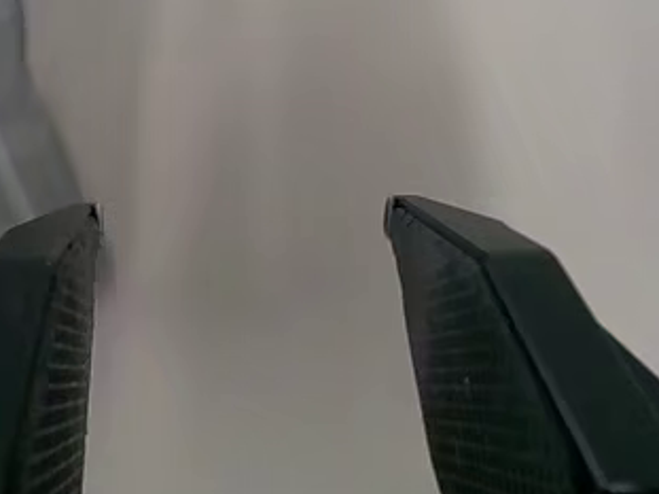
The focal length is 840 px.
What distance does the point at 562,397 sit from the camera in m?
0.065

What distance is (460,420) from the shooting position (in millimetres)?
80

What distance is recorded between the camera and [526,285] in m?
0.074

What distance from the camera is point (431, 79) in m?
0.259

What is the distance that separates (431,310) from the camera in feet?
0.293

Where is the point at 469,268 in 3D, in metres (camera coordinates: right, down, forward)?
(0.012, 0.002, 0.078)

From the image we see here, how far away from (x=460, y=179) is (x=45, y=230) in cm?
16.3

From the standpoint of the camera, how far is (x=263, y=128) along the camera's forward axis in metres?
0.265

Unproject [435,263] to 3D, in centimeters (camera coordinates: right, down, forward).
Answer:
(1.1, 0.2, 8.8)

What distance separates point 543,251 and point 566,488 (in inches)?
0.92

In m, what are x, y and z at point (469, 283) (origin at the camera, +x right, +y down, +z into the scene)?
(0.012, 0.003, 0.078)

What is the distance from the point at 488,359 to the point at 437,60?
0.665ft

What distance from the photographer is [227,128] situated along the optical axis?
269 mm

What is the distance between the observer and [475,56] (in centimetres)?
26.1

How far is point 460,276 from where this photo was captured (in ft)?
0.264
